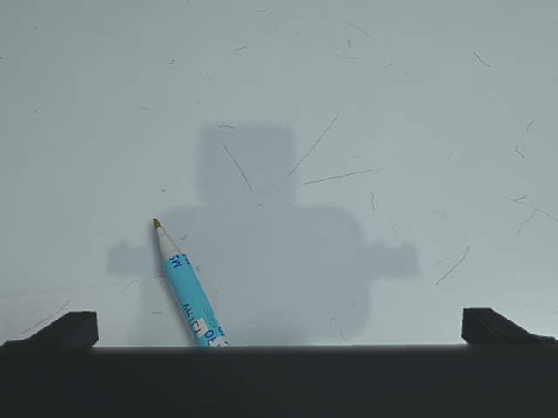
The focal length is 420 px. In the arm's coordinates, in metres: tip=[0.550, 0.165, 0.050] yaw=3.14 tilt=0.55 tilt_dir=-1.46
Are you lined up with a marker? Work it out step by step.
Marker: at (189, 293)
Going straight down, the gripper lands at: (294, 352)
Offset right in the picture ≈ -0.055 m
Offset up in the picture ≈ 0.030 m
Picture right, in the arm's axes = (cos(yaw), sin(yaw)) = (cos(3.14), sin(3.14)) = (-1.000, 0.002)
Picture up, in the arm's axes = (-sin(yaw), cos(yaw)) = (-0.002, -1.000)
Move = offset right * picture right + offset up * picture up = -0.055 * (-1.000, 0.002) + 0.030 * (-0.002, -1.000) = (0.055, -0.030) m
New position = tip + move = (0.550, 0.165) + (0.055, -0.030) = (0.605, 0.135) m
Distance to move = sqrt(0.055^2 + (-0.030)^2) = 0.063 m
Lined up (within 0.02 m)? 0.063 >= 0.02, so no
